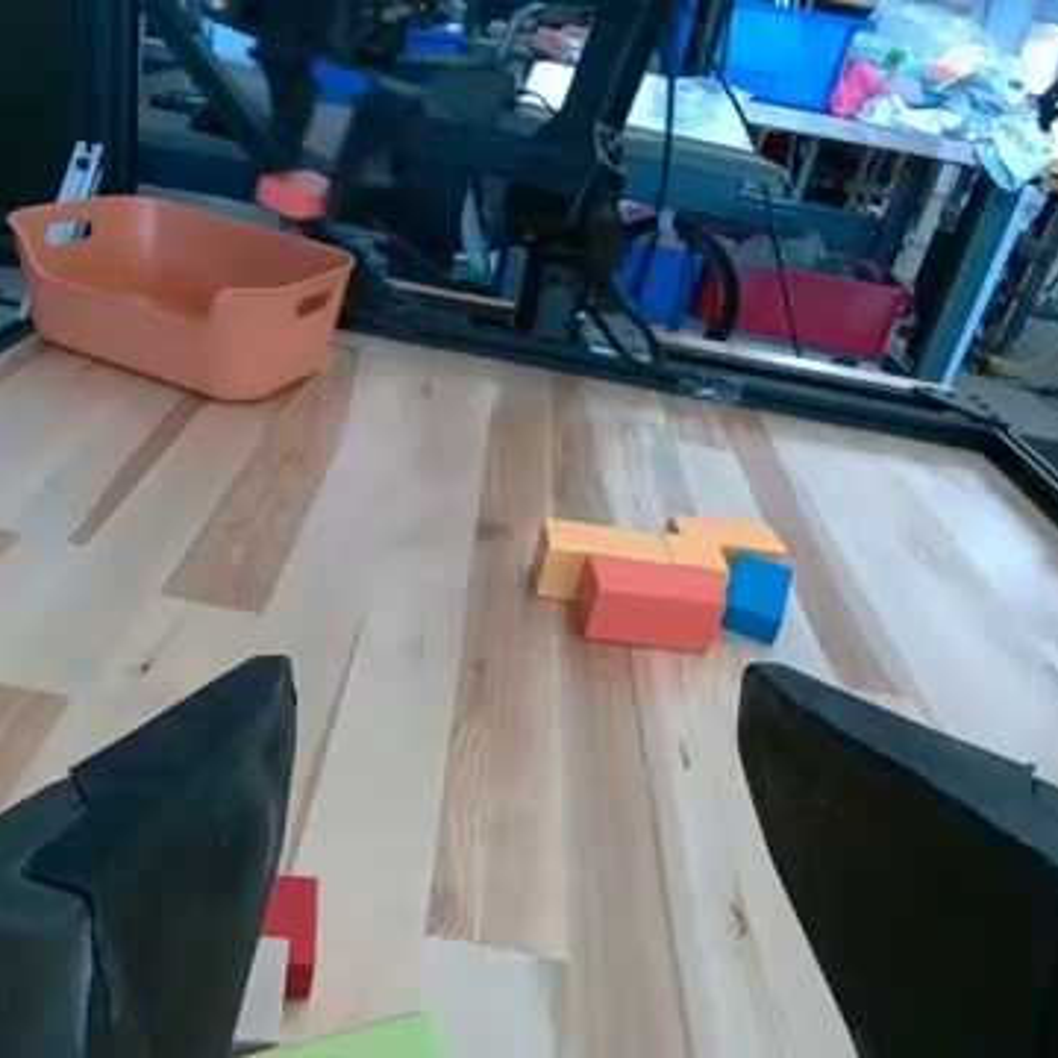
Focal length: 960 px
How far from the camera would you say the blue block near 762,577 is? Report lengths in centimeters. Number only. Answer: 48.1
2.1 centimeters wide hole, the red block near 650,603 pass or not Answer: no
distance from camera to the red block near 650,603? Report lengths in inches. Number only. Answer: 17.0
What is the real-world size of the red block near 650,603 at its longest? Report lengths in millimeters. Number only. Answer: 65
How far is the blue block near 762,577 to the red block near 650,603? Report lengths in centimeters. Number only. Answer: 8.4
